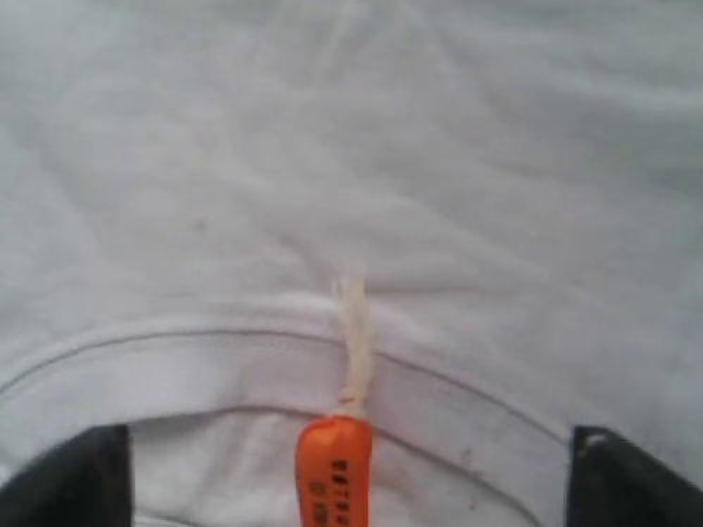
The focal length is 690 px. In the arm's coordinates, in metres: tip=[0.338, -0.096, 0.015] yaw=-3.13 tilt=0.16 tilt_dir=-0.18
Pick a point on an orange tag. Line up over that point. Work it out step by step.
Orange tag: pixel (333, 496)
Where the gripper would land: (360, 458)
Gap right in the image ≈ -0.005 m
Gap up in the image ≈ -0.010 m
Image right, in the arm's axes = (cos(yaw), sin(yaw)) = (cos(-3.13), sin(-3.13)) = (-1.000, -0.012)
Image up, in the arm's axes = (-sin(yaw), cos(yaw)) = (0.012, -1.000)
Move = gap right * image right + gap up * image up = -0.005 * (-1.000, -0.012) + (-0.010) * (0.012, -1.000) = (0.005, 0.010) m
Goal = tip + move = (0.338, -0.096) + (0.005, 0.010) = (0.343, -0.086) m
Distance to move = sqrt(0.005^2 + 0.010^2) = 0.011 m
Already lined up (within 0.02 m)? 0.011 < 0.02, so yes
